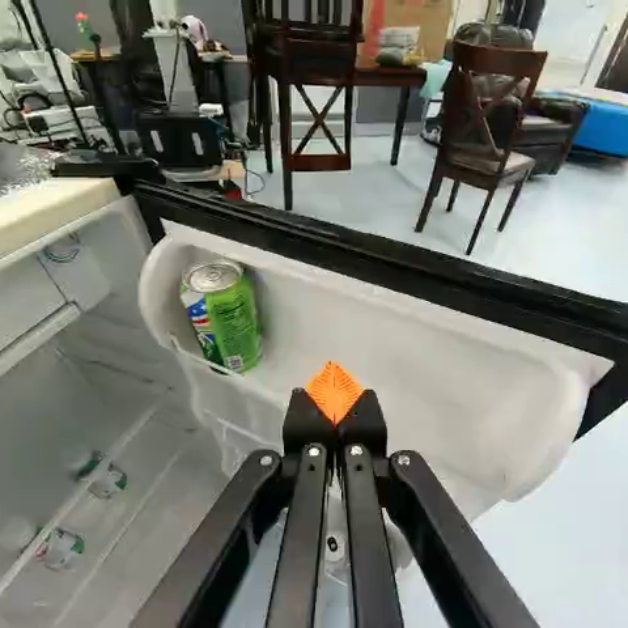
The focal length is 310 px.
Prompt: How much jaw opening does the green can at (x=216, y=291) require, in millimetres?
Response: Just about 59 mm.

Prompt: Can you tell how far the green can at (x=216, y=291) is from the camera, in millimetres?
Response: About 285 mm from the camera.

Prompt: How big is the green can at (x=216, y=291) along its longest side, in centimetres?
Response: Roughly 12.1 cm.

